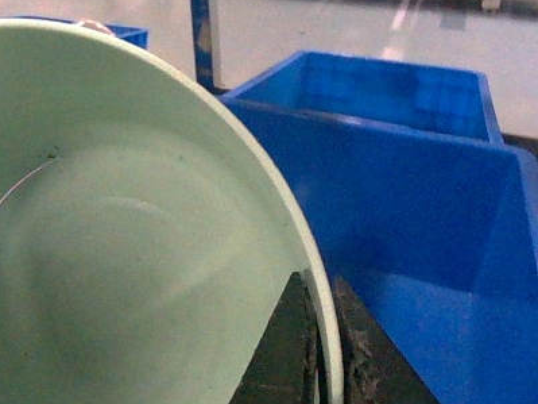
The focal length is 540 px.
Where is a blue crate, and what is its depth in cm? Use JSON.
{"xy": [433, 99], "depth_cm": 94.8}
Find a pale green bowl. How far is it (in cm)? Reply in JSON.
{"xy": [66, 243], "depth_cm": 13.4}
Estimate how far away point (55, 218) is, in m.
0.135
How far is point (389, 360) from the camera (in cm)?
7.5
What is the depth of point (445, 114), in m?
0.947
